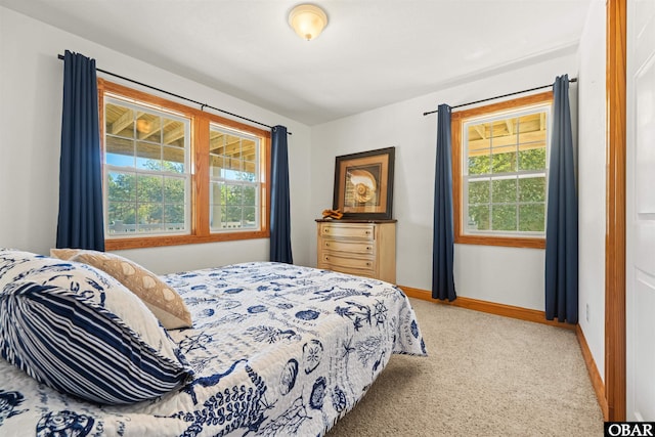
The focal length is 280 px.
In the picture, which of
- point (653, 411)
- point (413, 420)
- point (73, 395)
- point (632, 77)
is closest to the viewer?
point (73, 395)

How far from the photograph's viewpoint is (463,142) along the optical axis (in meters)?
3.40

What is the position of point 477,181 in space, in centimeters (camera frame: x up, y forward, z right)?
(43, 334, 176)

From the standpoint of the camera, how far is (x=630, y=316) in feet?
3.89

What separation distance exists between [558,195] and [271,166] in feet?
11.0

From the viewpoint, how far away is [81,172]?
2.39 m

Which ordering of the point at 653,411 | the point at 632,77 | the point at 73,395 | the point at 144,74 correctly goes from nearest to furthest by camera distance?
the point at 73,395, the point at 653,411, the point at 632,77, the point at 144,74

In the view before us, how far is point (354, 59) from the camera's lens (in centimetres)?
282

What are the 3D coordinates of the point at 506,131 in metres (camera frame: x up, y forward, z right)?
(0.97, 3.19, 2.00)

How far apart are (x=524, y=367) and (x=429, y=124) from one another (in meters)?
2.76

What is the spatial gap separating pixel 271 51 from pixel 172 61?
1059 mm

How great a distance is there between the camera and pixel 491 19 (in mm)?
2250

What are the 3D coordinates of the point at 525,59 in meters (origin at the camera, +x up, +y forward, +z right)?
(1.57, 2.81, 1.95)

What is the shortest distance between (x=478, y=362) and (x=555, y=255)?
1358 mm

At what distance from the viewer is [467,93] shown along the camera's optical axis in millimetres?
3332

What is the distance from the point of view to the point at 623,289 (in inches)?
48.7

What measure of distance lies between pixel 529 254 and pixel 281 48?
125 inches

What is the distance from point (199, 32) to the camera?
7.96 ft

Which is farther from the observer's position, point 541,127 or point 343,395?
point 541,127

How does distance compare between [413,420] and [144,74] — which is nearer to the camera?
[413,420]

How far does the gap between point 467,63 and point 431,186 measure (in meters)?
1.36

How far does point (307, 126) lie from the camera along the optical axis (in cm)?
485
